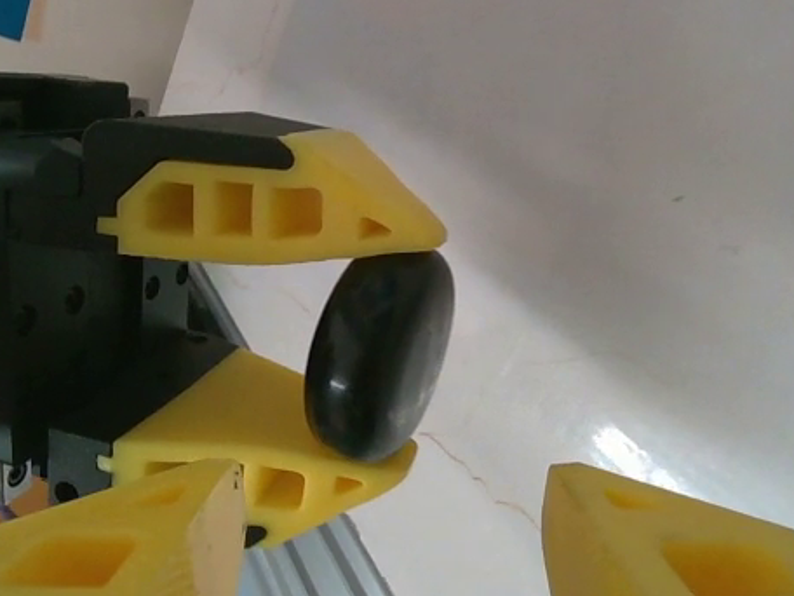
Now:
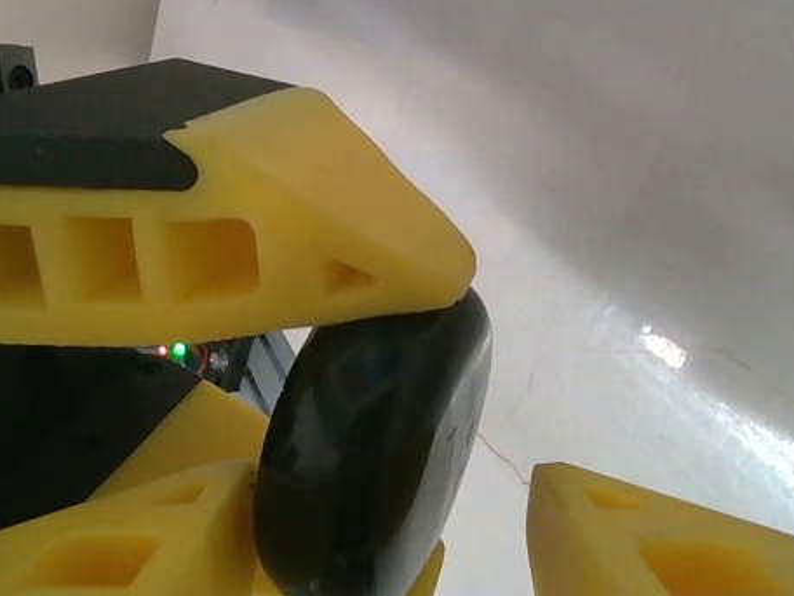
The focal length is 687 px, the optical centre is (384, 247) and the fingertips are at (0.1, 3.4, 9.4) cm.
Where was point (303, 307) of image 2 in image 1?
[346, 246]
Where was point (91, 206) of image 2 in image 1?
[231, 175]
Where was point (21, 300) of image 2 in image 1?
[178, 230]
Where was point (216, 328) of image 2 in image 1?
[293, 255]
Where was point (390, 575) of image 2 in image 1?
[384, 431]
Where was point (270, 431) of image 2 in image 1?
[316, 335]
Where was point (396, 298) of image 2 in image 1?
[401, 243]
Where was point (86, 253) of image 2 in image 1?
[222, 204]
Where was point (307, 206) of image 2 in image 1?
[355, 184]
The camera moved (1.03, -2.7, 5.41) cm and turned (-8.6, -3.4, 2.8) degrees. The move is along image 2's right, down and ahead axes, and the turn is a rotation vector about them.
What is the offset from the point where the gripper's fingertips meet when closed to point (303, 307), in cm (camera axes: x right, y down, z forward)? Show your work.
Match in image 1: (346, 246)
Lens distortion: small
Without the rotation = (346, 246) rotated by (8.6, 3.4, -2.8) degrees = (384, 143)
Disparity in y = 143 - 307 = -164 px
Pixels from centre = 143 - 247 = -104 px
Depth = (focal length · move down - pixels from centre · move ahead) / disparity = (687 · (-2.7) - (-104) · 5.41) / (-164) = (-1854.9 - (-562.64)) / (-164) = -1292.26 / (-164) = 7.9 cm
Right of the camera = (x - centre x) · depth / focal length = (303 - 384) · 7.9 / 687 = -0.9 cm
Down from the camera = (y - centre y) · depth / focal length = (307 - 247) · 7.9 / 687 = 0.7 cm
Offset = (right, down, depth) - fingertips = (-0.9, 0.7, 7.9) - (0.1, 3.4, 9.4) = (-1.0, -2.7, -1.5) cm
Between the fingers? no
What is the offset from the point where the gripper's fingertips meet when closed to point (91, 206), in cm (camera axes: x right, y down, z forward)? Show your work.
Match in image 1: (231, 175)
Lens distortion: small
Without the rotation = (231, 175) rotated by (8.6, 3.4, -2.8) degrees = (264, 77)
Disparity in x = 264 - 91 = 173 px
Pixels from centre = 264 - 384 = -120 px
Depth = (focal length · move right - pixels from centre · move ahead) / disparity = (687 · 1.03 - (-120) · 5.41) / 173 = (707.61 - (-649.2)) / 173 = 1356.81 / 173 = 7.8 cm
Right of the camera = (x - centre x) · depth / focal length = (91 - 384) · 7.8 / 687 = -3.3 cm
Down from the camera = (y - centre y) · depth / focal length = (206 - 247) · 7.8 / 687 = -0.5 cm
Offset = (right, down, depth) - fingertips = (-3.3, -0.5, 7.8) - (0.1, 3.4, 9.4) = (-3.4, -3.9, -1.6) cm
Between the fingers? no
